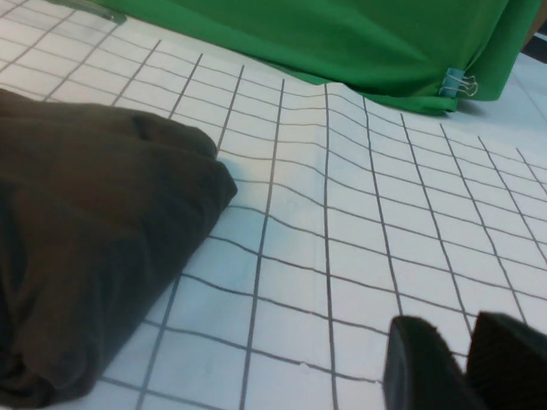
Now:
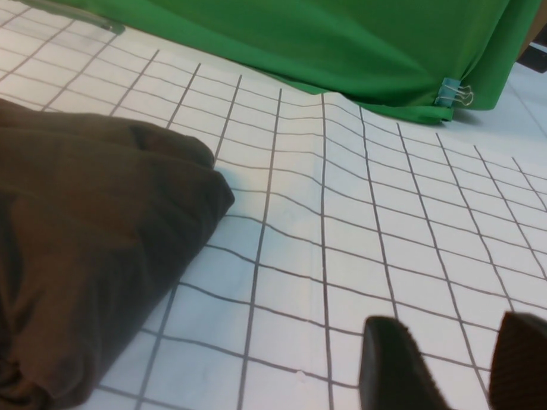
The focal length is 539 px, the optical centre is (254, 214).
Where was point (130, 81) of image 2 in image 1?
[131, 72]
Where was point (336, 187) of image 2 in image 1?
[339, 178]
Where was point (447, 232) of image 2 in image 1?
[451, 224]
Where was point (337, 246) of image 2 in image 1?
[340, 237]
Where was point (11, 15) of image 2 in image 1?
[12, 5]
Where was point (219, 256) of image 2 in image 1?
[222, 248]
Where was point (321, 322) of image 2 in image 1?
[324, 314]
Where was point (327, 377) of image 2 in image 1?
[330, 369]
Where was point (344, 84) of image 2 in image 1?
[348, 75]
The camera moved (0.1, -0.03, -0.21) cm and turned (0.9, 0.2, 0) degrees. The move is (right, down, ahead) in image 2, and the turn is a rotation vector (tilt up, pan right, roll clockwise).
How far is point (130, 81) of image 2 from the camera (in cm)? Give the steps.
Match in image 1: (131, 72)
Lens distortion: small
With the camera's turn undone = (131, 72) rotated by (-0.9, -0.2, 0) degrees = (130, 81)
Disparity in x = 130 − 130 = 0 px, too small to triangulate
Estimated depth ≈ 53.4 cm
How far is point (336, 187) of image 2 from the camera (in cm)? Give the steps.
Match in image 1: (339, 178)
Lens distortion: small
With the camera's turn undone = (339, 178) rotated by (-0.9, -0.2, 0) degrees = (337, 187)
Disparity in x = 337 − 336 = 1 px, too small to triangulate
Estimated depth ≈ 46.7 cm
